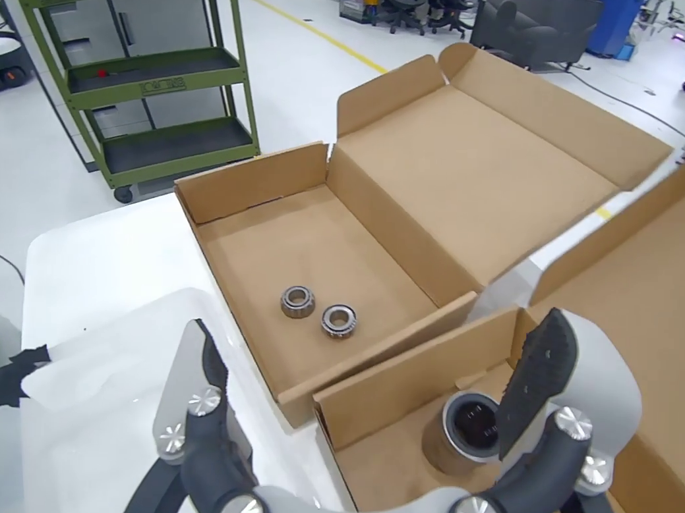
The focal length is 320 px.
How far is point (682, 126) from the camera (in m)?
2.364
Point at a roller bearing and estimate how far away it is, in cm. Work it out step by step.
Position in the image: (297, 301)
Edge pixels: (280, 301), (314, 301)
Span in pixels = 314 − 280 = 34 px
Real span ≈ 3.6 cm
Distance = focal length × real span / span in pixels = 320 × 3.6 / 34 = 33.9 cm
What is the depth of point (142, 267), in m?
0.381
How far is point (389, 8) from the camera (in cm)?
315.0
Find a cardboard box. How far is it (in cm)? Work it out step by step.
Position in the image: (440, 186)
Edge pixels: (230, 307), (572, 94)
Span in pixels = √((572 − 230)² + (307 − 94)²) = 403 px
Real span ≈ 48.3 cm
Distance = focal length × real span / span in pixels = 320 × 48.3 / 403 = 38.4 cm
